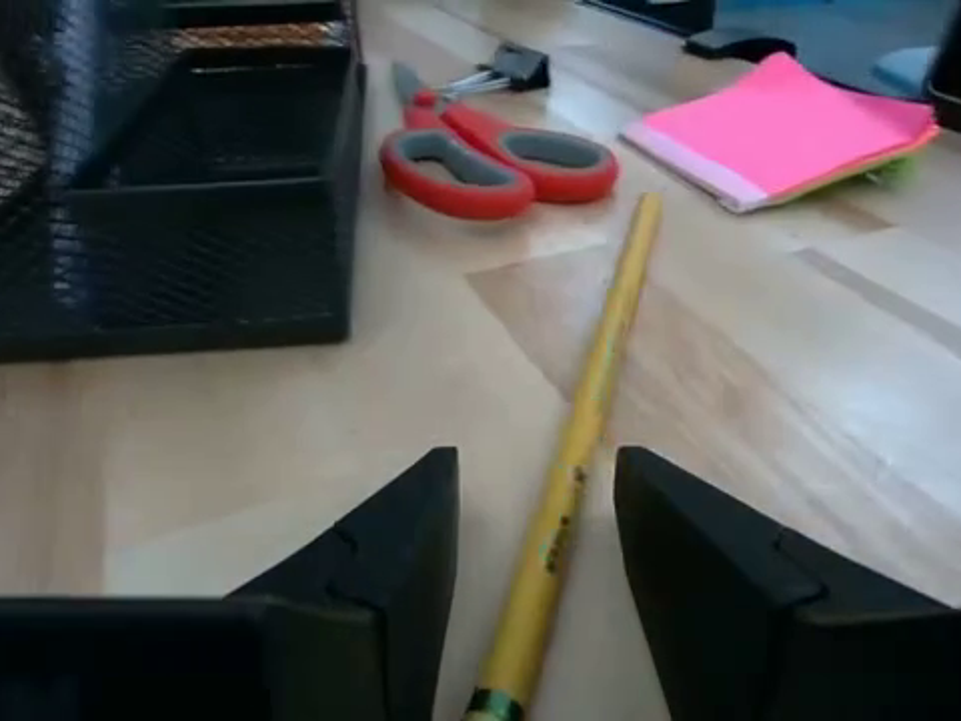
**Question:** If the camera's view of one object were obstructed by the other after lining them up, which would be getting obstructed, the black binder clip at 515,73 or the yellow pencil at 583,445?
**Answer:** The black binder clip.

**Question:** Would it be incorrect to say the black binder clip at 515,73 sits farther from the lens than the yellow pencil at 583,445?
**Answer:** No.

